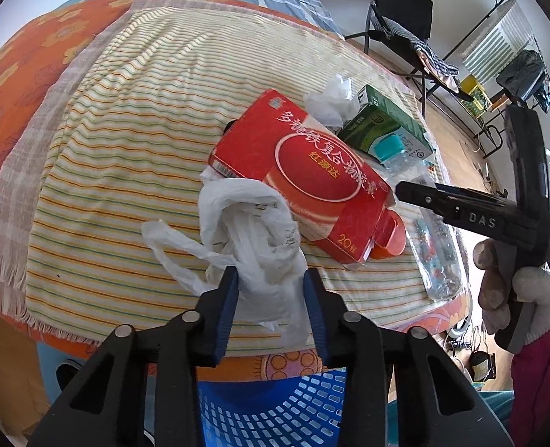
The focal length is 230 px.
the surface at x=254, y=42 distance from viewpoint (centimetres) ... 24.9
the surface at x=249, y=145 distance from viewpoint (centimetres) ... 14.9
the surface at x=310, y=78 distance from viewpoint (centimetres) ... 26.3
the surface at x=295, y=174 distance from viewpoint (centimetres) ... 15.6
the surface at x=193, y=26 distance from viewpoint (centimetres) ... 22.0
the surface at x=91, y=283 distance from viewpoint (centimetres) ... 11.4
